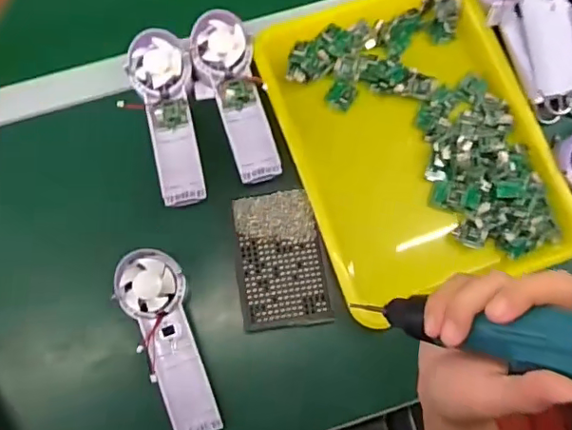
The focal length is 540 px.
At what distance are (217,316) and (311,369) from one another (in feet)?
0.385

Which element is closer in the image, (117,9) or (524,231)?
(524,231)

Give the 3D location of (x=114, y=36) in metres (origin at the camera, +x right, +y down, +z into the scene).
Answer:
(-0.199, -0.207, 0.632)

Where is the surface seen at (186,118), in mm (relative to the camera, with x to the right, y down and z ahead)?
(-101, -98, 553)

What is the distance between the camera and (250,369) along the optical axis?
0.579 m

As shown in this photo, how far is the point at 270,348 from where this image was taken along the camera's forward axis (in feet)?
1.917

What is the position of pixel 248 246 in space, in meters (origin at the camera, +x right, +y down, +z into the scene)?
(-0.037, 0.031, 0.538)

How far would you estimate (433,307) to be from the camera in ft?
1.097

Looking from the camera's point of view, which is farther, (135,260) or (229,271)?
(229,271)

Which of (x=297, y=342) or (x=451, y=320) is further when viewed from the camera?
(x=297, y=342)

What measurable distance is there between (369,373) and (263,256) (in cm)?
17.8

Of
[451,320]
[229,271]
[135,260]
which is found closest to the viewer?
[451,320]

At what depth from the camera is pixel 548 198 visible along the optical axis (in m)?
0.548

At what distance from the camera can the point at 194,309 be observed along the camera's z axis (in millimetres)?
571

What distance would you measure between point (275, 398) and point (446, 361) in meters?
0.276

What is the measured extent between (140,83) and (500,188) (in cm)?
38.0

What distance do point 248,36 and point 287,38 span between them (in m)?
0.042

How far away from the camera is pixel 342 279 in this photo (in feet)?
1.704

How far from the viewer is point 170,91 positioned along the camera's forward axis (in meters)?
0.561

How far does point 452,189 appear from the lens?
55.2 centimetres

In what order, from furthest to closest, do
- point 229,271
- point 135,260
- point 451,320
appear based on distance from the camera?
point 229,271, point 135,260, point 451,320

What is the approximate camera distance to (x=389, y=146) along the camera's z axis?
23.02 inches

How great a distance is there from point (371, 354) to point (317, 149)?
22.8 centimetres
